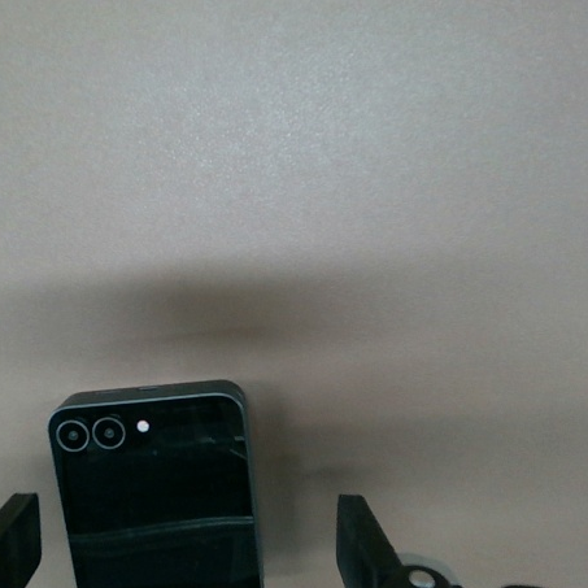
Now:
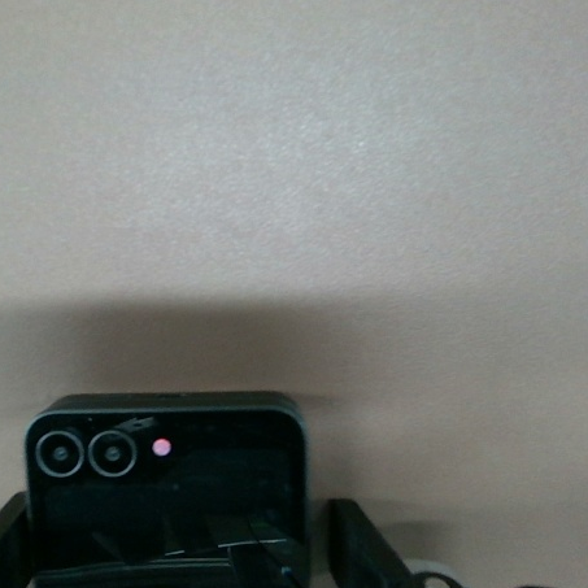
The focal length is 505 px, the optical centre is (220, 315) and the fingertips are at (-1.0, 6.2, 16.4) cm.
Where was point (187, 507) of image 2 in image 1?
[165, 468]
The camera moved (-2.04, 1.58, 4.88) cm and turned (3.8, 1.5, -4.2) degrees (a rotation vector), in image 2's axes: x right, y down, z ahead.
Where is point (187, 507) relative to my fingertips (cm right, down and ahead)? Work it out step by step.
Match in image 1: (165, 468)
Lens distortion: small
Corrected for the turn = (165, 468) rotated by (-3.8, -1.5, 4.2) degrees = (138, 501)
Disparity in x = 138 - 187 = -49 px
Pixels from centre = 138 - 220 = -82 px
Depth = (focal length * move right - pixels from centre * move ahead) / disparity = (505 * (-2.04) - (-82) * 4.88) / (-49) = (-1030.2 - (-400.16)) / (-49) = -630.04 / (-49) = 12.9 cm
Right of the camera = (x - centre x) * depth / focal length = (187 - 220) * 12.9 / 505 = -0.8 cm
Down from the camera = (y - centre y) * depth / focal length = (507 - 315) * 12.9 / 505 = 4.9 cm
From the fingertips = (right, down, depth) - fingertips = (-0.8, 4.9, 12.9) - (-1.0, 6.2, 16.4) = (0.2, -1.3, -3.5) cm
If I closed now, would that point be between the fingertips? maybe
